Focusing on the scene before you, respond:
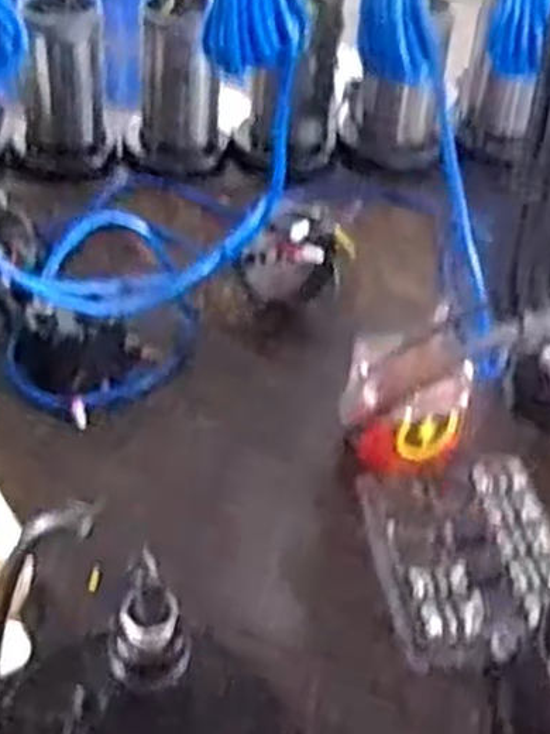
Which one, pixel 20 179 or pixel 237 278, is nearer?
pixel 237 278

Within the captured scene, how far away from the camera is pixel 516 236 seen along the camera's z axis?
0.584 m

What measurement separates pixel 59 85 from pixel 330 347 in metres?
0.416

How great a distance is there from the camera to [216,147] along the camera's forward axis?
127.7 centimetres

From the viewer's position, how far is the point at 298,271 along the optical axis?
1096 millimetres

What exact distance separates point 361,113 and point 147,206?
10.90 inches

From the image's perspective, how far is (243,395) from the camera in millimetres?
1112

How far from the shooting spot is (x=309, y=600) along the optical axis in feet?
2.881

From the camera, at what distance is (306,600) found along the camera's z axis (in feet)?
2.876

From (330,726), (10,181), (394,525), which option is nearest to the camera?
(330,726)

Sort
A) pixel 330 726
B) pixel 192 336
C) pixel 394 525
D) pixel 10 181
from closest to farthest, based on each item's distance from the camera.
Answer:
pixel 330 726 → pixel 394 525 → pixel 192 336 → pixel 10 181

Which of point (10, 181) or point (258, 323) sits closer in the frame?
point (258, 323)

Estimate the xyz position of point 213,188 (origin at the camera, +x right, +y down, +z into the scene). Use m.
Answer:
(-0.071, -0.209, 1.296)

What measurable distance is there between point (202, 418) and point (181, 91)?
0.403 meters

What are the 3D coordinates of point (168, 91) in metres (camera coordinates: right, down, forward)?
(-0.119, -0.310, 1.227)

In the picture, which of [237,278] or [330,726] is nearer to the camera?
[330,726]

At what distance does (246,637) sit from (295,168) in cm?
61.9

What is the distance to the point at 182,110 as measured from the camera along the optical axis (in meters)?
1.246

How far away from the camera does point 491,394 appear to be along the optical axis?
1.036 m

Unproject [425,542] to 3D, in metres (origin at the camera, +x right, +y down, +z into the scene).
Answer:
(0.117, 0.136, 0.913)

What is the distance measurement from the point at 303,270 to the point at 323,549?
0.979ft

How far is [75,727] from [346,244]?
73.1 cm

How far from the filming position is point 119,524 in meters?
0.904
